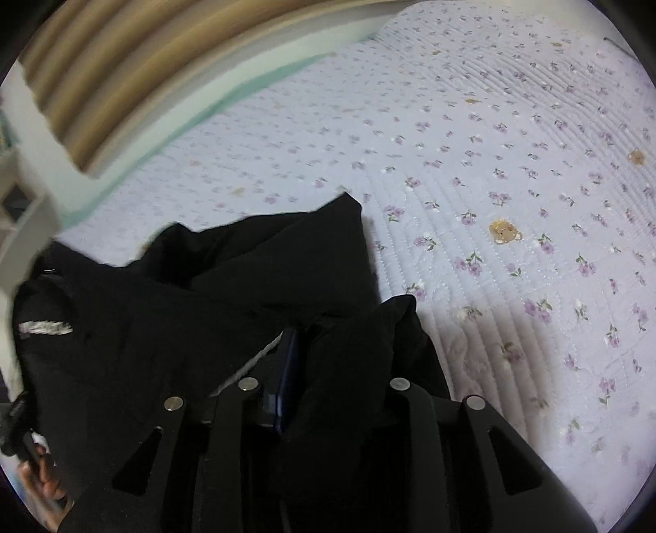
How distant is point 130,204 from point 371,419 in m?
0.665

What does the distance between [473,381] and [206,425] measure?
12.6 cm

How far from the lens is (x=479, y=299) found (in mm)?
132

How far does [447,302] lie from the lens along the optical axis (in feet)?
0.461

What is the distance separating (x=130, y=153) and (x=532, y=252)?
1.128 meters

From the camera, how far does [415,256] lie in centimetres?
16.7

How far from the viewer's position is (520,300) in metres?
0.119

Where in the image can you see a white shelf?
(21, 197)

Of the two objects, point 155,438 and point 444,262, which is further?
point 444,262

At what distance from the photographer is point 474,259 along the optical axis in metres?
0.148

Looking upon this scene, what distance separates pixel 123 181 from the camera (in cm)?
65.8

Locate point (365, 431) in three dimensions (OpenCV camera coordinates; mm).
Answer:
(12, 48, 65)

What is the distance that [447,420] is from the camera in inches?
2.47

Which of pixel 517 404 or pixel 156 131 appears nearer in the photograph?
pixel 517 404

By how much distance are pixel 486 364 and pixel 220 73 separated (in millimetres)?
890

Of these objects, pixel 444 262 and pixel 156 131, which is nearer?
pixel 444 262

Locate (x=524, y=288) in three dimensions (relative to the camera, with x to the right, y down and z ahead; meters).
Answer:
(0.124, 0.010, 0.122)

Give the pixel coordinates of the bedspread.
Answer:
(513,185)

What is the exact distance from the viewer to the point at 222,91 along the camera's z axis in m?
0.590
